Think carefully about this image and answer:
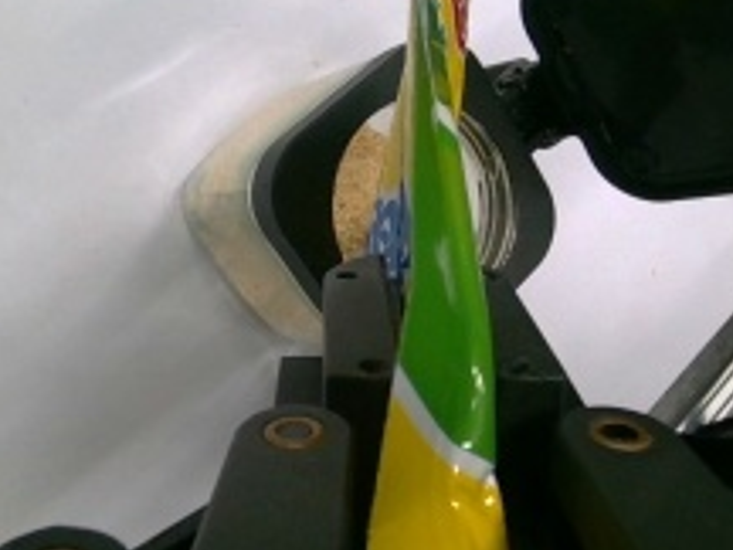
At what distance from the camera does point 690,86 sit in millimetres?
180

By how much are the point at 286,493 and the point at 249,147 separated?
177mm

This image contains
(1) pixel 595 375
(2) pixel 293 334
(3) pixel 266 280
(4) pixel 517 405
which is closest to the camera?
(4) pixel 517 405

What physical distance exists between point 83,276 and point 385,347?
163mm

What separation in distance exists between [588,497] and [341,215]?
4.86 inches

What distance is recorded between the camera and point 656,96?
0.188 m

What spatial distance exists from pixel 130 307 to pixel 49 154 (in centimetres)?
5.4

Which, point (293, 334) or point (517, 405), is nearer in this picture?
point (517, 405)

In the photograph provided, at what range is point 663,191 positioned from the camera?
0.665ft

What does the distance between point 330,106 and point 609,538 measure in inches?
5.41

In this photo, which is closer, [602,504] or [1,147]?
[602,504]

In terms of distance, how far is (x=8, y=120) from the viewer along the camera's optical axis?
21.8 cm

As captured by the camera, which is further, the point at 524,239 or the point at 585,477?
the point at 524,239

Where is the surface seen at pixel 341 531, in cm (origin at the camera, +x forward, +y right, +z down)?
(6.3, -0.2, 2.2)

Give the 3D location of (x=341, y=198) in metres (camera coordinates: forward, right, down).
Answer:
(0.183, -0.007, -0.019)

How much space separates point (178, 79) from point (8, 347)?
0.332 ft

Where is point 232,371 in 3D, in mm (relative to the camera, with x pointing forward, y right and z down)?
(257, -48, 34)

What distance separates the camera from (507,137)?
0.682 feet

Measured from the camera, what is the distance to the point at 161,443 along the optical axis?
247 mm

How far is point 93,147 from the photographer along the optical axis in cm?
23.0

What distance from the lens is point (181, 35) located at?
9.53 inches

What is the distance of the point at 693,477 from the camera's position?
6.9cm

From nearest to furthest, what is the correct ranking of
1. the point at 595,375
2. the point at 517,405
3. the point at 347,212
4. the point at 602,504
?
the point at 602,504, the point at 517,405, the point at 347,212, the point at 595,375
